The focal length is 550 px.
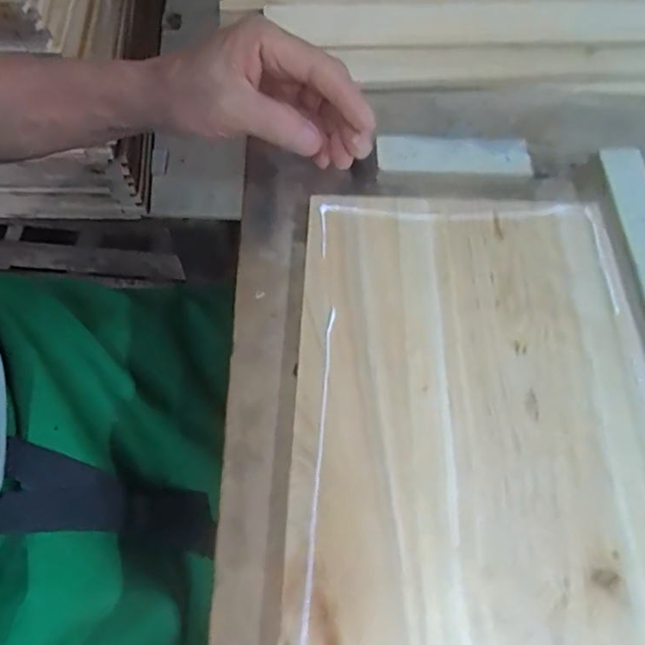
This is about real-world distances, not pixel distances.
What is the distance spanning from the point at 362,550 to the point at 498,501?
78 millimetres

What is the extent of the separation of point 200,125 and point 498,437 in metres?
0.247

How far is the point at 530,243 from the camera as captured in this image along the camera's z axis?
14.26 inches

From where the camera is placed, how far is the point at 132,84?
33.2 centimetres

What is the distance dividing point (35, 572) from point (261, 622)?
0.455ft

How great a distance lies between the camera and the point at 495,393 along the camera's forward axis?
32.1 centimetres

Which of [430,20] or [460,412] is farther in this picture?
[430,20]

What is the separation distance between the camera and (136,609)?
333mm

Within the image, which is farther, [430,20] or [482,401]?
[430,20]

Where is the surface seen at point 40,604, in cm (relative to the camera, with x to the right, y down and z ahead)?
(-15.9, 15.9, 29.4)

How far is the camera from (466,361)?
0.331 meters

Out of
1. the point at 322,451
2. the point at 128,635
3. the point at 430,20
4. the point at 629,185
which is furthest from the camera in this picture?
the point at 430,20

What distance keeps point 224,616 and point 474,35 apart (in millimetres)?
437

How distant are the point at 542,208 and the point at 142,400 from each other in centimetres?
30.6

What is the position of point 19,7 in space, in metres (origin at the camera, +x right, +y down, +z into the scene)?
(-0.213, -0.220, 0.385)

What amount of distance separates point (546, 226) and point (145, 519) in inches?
12.97

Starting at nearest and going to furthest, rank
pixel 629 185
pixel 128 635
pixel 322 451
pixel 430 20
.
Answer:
pixel 322 451, pixel 128 635, pixel 629 185, pixel 430 20

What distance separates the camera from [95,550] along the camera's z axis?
0.320 metres

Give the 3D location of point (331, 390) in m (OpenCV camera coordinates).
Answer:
(0.005, 0.040, 0.316)

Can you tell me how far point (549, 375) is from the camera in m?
0.323

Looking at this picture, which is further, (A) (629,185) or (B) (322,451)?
(A) (629,185)

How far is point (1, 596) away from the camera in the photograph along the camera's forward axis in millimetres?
321

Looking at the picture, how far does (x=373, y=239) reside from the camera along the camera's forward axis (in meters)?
0.356
